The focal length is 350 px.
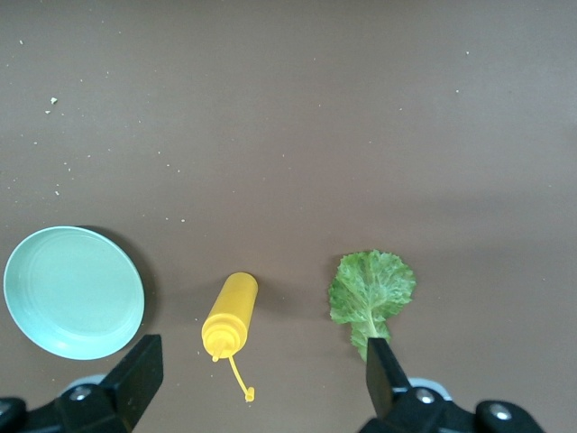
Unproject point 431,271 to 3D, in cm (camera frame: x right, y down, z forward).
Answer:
(19.6, 7.5, 48.4)

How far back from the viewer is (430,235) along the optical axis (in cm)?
47.4

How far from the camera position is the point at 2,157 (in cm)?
47.4

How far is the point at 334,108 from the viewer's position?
0.446 meters

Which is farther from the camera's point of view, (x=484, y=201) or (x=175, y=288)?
(x=175, y=288)

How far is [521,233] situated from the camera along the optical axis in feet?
1.537

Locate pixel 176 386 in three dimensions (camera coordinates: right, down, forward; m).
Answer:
(-0.177, 0.260, 0.534)

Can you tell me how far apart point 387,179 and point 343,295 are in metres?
0.170

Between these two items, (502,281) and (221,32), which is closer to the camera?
(221,32)

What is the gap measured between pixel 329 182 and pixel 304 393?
0.322 meters

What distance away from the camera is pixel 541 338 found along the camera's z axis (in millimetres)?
497

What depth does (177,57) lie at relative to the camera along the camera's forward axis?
44.0 centimetres

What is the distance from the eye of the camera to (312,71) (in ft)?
1.438

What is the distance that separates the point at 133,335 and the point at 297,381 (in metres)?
0.248

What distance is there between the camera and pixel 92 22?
17.16 inches

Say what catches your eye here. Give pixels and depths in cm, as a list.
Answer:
- lettuce (371,287): 46.8 cm

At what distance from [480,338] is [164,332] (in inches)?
18.24

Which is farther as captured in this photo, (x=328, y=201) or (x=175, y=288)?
(x=175, y=288)
